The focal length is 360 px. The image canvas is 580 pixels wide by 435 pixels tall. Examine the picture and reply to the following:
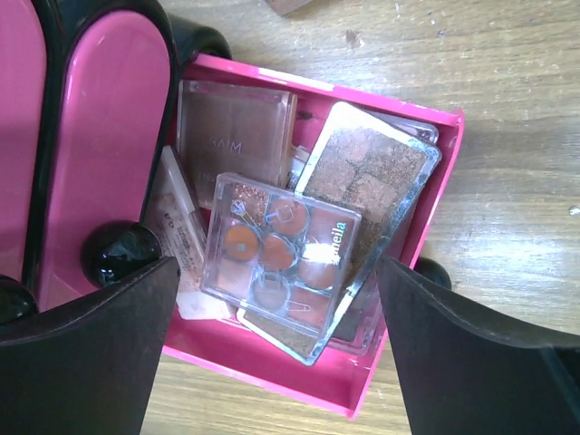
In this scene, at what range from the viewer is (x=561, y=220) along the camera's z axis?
0.613 feet

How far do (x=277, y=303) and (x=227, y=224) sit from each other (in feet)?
0.163

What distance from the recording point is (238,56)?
0.208 m

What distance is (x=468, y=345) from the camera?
72 mm

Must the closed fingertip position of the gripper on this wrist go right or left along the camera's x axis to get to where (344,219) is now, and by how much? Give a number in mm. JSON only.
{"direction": "right", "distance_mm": 31}

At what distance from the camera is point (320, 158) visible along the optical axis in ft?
0.548

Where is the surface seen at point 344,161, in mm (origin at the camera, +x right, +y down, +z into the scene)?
(24, -28, 164)

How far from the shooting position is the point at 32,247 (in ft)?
0.375

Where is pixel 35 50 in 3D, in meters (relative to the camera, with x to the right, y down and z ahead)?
(-0.065, -0.043, 0.089)

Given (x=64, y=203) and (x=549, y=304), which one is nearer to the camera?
(x=64, y=203)

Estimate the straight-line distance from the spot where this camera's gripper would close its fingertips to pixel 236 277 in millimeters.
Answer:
53

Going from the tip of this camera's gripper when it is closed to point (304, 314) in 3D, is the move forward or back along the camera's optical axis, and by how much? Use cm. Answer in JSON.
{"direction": "forward", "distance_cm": 3.7}

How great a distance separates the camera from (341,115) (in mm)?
160

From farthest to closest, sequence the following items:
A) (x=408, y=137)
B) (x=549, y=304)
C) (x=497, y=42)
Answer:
1. (x=549, y=304)
2. (x=497, y=42)
3. (x=408, y=137)

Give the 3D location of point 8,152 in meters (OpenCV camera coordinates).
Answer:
(-0.075, -0.018, 0.093)

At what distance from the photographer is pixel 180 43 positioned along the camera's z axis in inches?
6.07

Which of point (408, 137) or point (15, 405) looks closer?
point (15, 405)

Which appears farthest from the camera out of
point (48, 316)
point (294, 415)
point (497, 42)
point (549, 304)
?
point (294, 415)

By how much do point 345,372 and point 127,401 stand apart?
160 mm

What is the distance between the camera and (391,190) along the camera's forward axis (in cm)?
16.3

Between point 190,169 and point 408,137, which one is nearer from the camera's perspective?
point 408,137

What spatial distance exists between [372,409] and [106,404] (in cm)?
20.1

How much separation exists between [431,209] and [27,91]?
0.147m

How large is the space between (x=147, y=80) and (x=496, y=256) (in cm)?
19.6

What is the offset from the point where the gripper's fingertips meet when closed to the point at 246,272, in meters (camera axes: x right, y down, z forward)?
(-0.019, 0.008, 0.042)

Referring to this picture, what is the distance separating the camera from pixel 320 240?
0.173 metres
